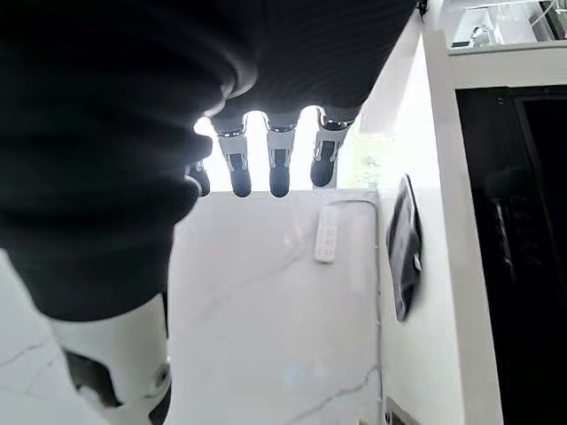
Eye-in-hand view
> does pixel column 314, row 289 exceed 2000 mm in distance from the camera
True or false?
False.
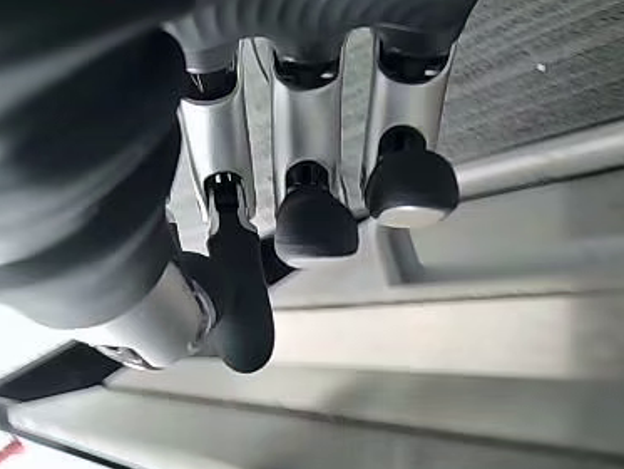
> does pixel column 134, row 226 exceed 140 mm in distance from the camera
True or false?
False.
